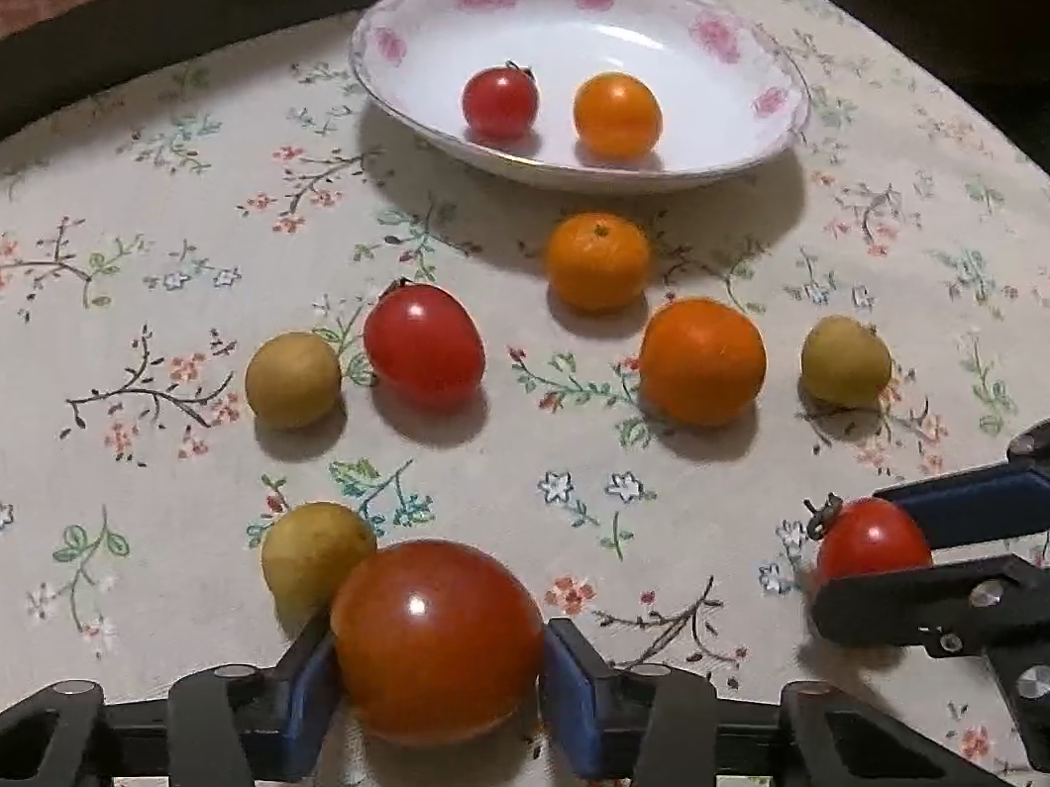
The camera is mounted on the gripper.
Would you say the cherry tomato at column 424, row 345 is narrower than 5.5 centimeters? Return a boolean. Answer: true
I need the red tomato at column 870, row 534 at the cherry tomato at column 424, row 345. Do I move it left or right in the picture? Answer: left
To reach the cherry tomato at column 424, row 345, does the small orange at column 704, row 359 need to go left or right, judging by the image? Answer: left
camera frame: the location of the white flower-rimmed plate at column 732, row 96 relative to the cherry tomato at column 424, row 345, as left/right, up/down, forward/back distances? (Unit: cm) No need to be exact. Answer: 13 centimeters right; 13 centimeters up; 8 centimeters forward
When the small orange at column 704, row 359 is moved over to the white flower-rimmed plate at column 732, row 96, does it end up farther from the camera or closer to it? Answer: farther
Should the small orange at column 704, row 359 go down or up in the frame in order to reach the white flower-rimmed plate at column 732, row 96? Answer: up
